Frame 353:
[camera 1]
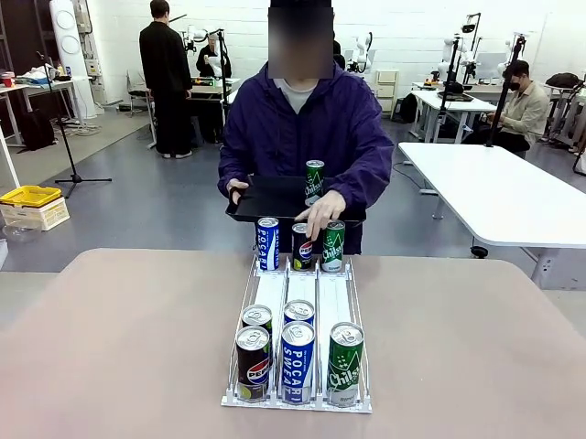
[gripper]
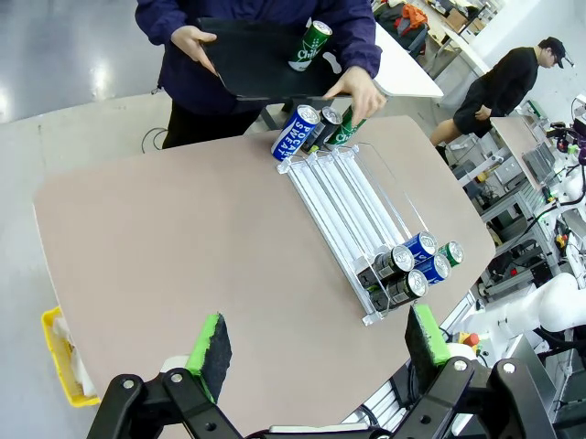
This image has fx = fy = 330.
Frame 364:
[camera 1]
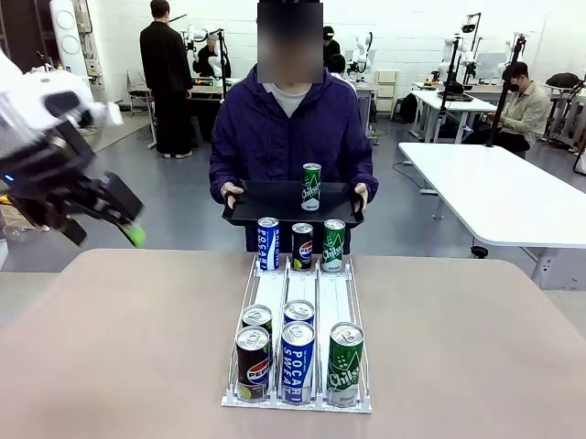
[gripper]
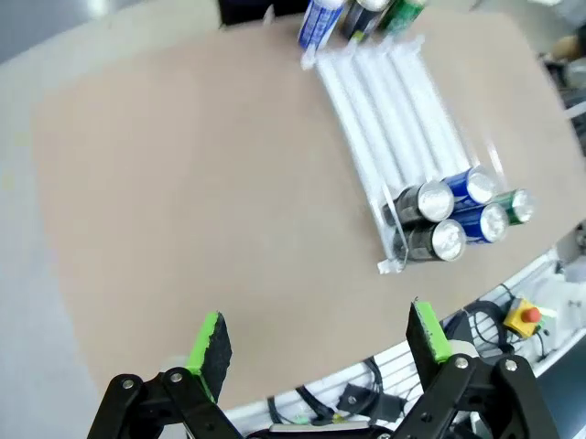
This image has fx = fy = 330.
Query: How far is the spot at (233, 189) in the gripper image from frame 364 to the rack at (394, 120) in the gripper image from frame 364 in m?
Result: approx 0.3m
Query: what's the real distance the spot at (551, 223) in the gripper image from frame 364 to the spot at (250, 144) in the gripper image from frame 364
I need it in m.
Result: approx 0.7m
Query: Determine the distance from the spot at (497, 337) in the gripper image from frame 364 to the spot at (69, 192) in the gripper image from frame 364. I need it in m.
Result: About 1.0m, straight-line.
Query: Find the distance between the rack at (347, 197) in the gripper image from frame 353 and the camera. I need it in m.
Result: 0.8m, roughly.
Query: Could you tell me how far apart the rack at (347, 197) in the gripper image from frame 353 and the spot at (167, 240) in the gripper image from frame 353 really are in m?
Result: About 0.4m.
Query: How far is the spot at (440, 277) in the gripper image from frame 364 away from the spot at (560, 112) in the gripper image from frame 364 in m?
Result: They're about 0.6m apart.
